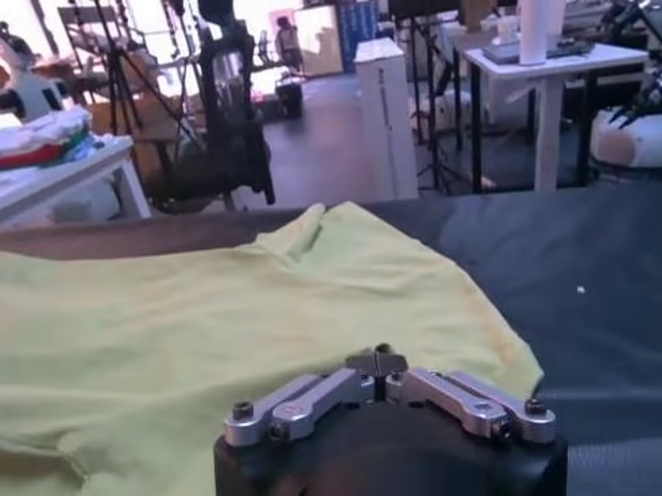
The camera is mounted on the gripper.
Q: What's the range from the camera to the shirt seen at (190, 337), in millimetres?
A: About 347 millimetres.
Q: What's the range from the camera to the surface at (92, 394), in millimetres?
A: About 296 millimetres.
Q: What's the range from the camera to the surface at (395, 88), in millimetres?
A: About 1049 millimetres.
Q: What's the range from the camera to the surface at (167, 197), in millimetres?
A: About 1923 millimetres.
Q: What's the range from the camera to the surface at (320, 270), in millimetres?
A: About 402 millimetres.
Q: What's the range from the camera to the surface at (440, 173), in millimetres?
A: About 2348 millimetres.
